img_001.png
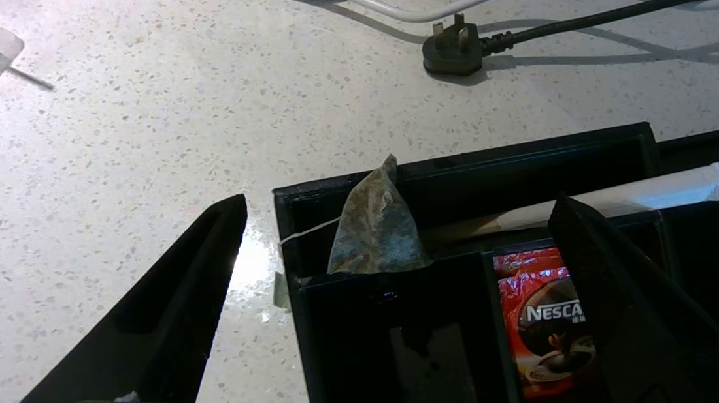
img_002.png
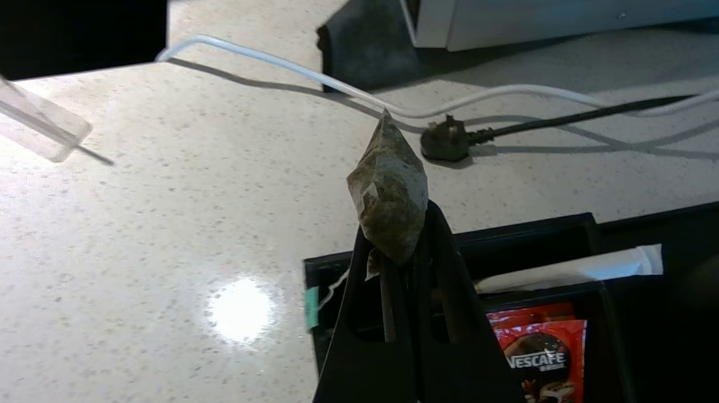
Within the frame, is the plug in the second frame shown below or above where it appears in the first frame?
below

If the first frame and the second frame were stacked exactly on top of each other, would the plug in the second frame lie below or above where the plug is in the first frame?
below

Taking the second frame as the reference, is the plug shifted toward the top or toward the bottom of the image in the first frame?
toward the top

